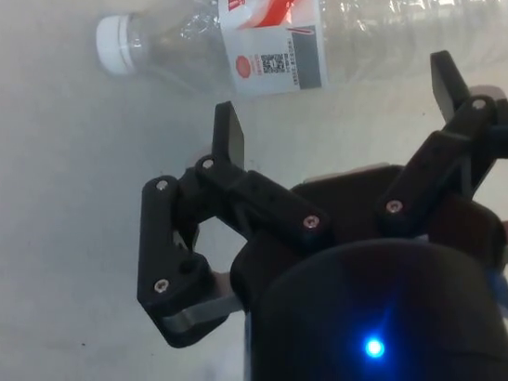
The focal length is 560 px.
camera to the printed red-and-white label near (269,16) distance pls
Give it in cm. 27.0 centimetres
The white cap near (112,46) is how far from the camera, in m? 0.301 metres
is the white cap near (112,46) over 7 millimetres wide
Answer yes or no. yes
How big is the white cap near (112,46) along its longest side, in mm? 31 millimetres
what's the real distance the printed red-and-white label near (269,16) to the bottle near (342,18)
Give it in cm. 3.4 centimetres
